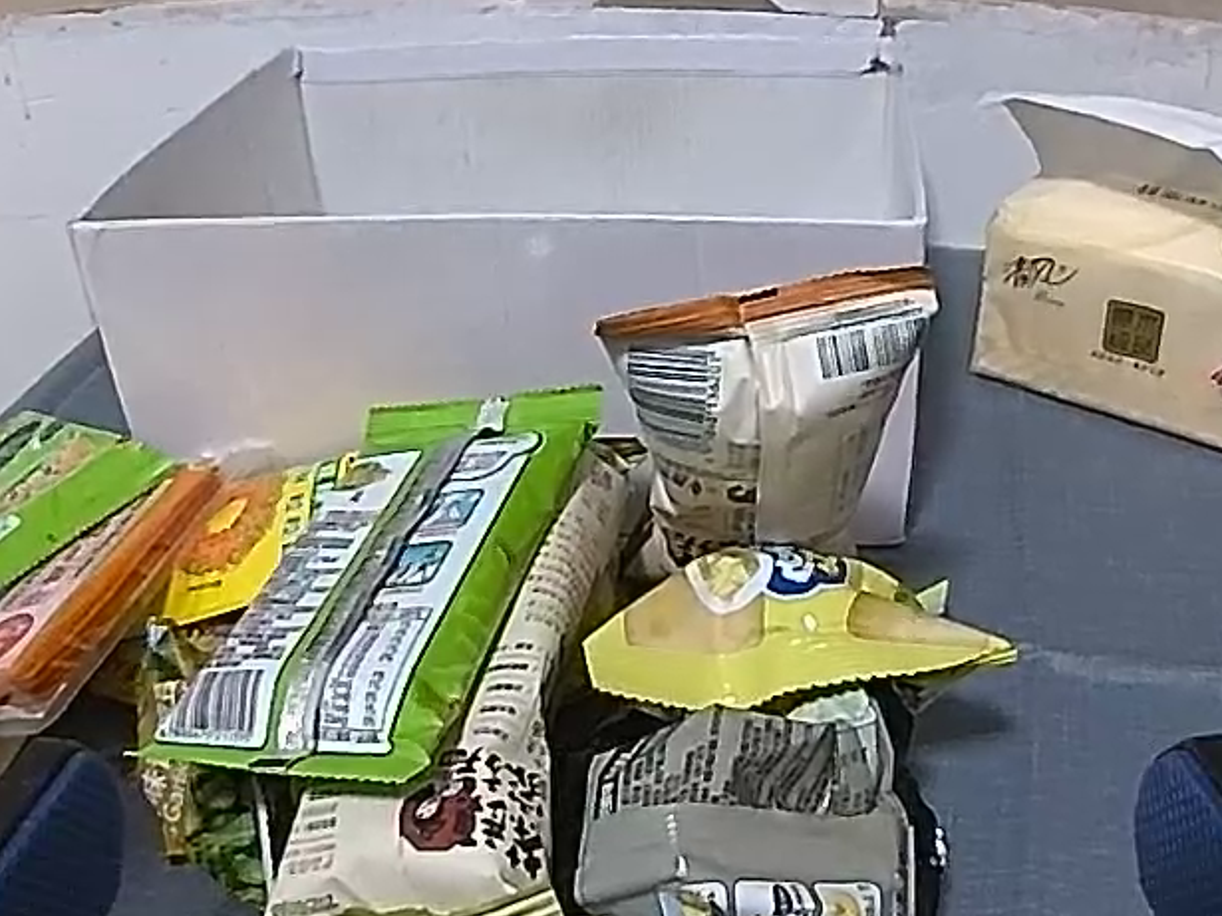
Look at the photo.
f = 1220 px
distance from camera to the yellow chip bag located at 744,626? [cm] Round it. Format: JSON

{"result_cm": 28}

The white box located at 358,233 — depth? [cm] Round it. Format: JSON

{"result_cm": 37}

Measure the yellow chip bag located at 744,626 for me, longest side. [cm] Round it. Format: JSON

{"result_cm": 8}

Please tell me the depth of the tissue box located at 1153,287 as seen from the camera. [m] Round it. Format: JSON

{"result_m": 0.42}

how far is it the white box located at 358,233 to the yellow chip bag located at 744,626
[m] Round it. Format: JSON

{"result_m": 0.18}

